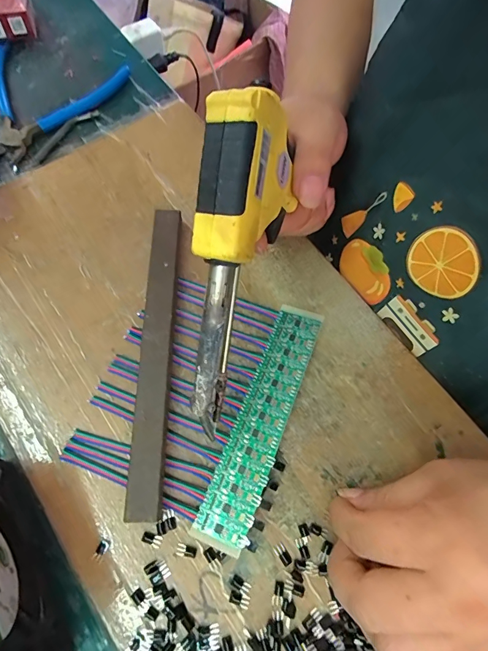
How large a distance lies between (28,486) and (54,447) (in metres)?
0.03

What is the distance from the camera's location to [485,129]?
205 millimetres

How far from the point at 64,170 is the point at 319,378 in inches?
10.89

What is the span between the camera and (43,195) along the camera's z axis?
1.049 feet

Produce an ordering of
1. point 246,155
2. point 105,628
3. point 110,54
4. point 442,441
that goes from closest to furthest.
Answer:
point 246,155 < point 105,628 < point 442,441 < point 110,54

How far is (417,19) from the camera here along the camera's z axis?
21.8 centimetres

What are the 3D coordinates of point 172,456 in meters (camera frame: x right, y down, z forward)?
(-0.047, 0.085, 0.251)

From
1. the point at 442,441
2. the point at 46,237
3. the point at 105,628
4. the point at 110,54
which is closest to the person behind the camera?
the point at 105,628

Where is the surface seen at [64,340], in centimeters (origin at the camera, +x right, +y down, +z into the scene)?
(-12.8, 1.1, 27.5)

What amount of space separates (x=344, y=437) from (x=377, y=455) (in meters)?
0.02

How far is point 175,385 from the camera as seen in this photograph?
0.27 m

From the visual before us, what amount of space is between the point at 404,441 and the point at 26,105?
0.43 metres

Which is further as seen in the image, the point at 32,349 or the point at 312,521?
the point at 32,349

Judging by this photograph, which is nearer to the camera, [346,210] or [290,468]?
[290,468]

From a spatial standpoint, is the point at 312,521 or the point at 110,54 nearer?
the point at 312,521

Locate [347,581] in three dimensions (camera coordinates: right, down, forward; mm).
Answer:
(52, 128, 193)

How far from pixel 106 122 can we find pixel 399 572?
0.40 meters

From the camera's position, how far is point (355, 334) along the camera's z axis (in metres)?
0.29

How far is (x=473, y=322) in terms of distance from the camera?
23.9 centimetres

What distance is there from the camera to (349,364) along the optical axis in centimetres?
28.0

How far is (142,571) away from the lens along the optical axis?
0.23m

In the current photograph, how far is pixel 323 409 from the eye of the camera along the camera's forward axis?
0.878 feet

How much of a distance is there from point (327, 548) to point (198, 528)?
7.9 centimetres
